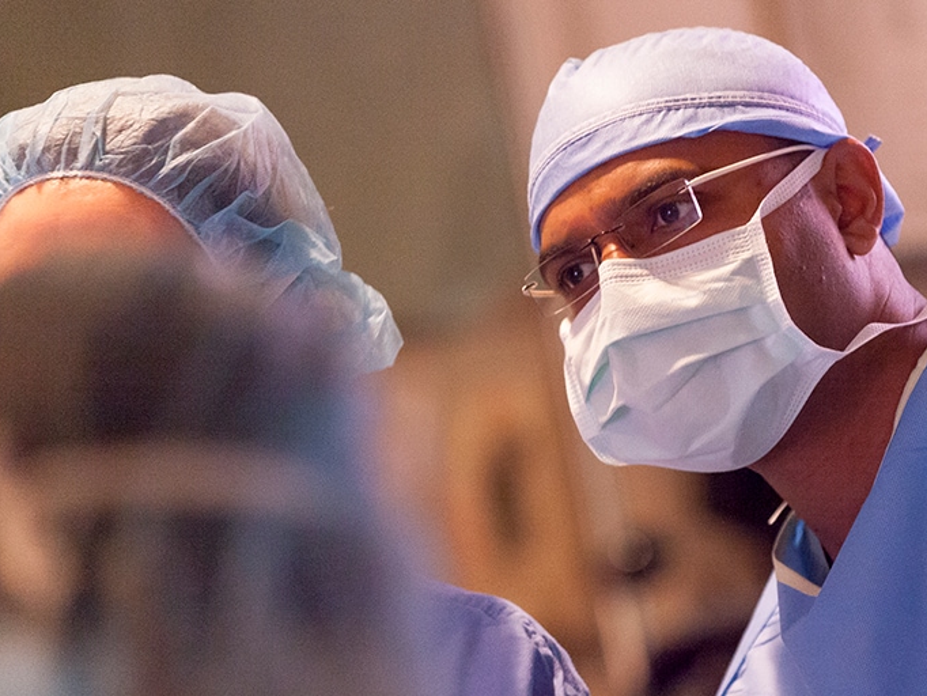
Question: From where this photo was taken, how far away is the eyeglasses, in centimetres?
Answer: 95.5

